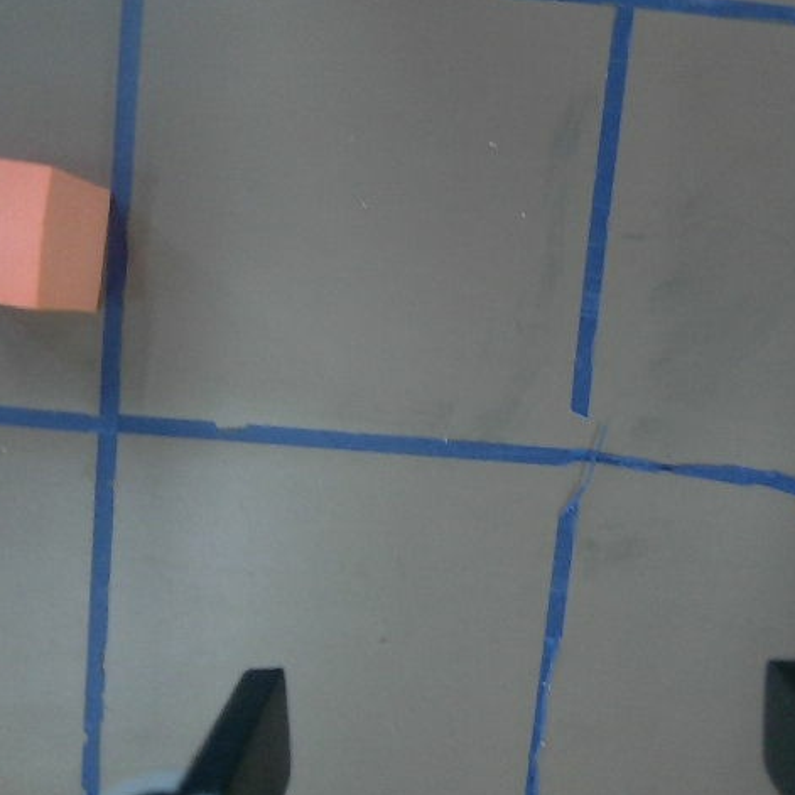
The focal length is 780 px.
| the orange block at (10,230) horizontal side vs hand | Left. |
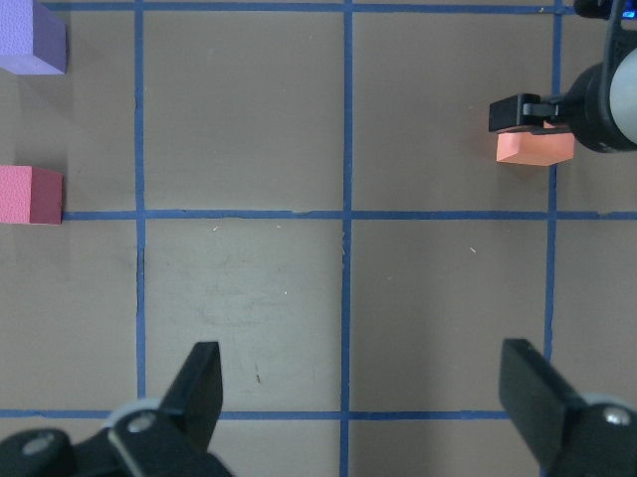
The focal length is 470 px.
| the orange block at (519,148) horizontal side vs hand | Right. |
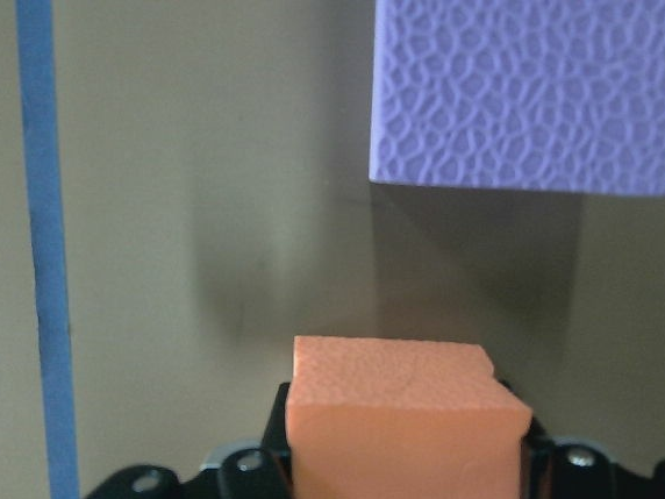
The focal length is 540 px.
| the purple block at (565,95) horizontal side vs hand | Right. |
